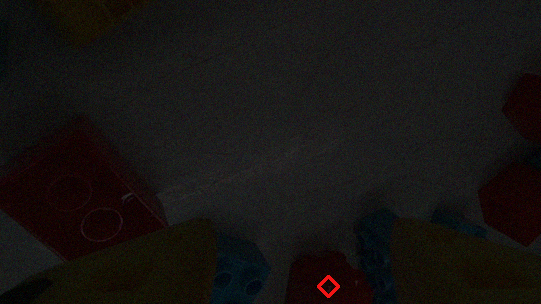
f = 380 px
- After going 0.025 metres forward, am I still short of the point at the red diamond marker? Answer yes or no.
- Yes.
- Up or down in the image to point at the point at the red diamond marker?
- Down.
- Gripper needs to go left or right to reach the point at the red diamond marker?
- Right.
